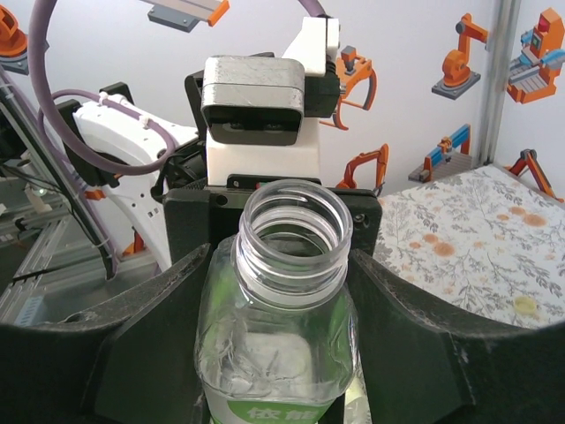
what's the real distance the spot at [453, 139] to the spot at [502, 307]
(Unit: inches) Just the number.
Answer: 19.8
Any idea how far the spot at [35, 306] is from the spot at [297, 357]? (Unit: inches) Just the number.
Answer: 36.8
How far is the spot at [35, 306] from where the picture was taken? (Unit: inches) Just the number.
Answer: 32.1
